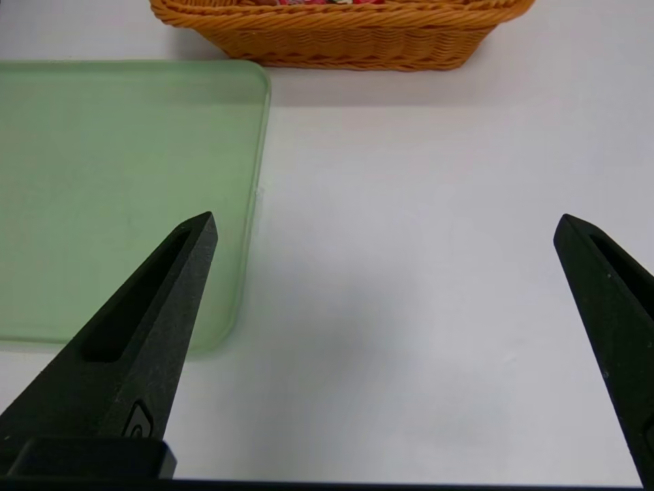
[INFO] measured depth of the spot at pixel (369, 146): 38.1 cm
[INFO] the spot at pixel (202, 352) z distance from camera: 32.3 cm
[INFO] distance camera to the spot at pixel (408, 48): 37.2 cm
[INFO] the spot at pixel (584, 213) distance from lens: 33.9 cm
[INFO] lens-to-spot at pixel (327, 438) distance: 29.5 cm
[INFO] viewer distance to the spot at pixel (591, 52): 39.9 cm
